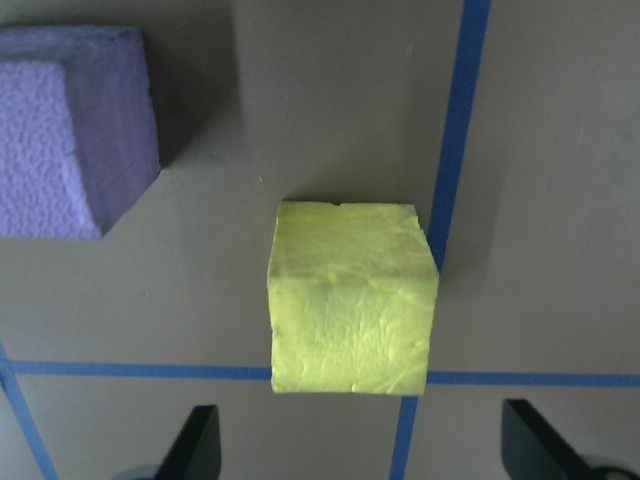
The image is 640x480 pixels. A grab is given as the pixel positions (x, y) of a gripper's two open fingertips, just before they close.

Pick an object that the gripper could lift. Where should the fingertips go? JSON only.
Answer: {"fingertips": [[251, 293], [445, 295]]}

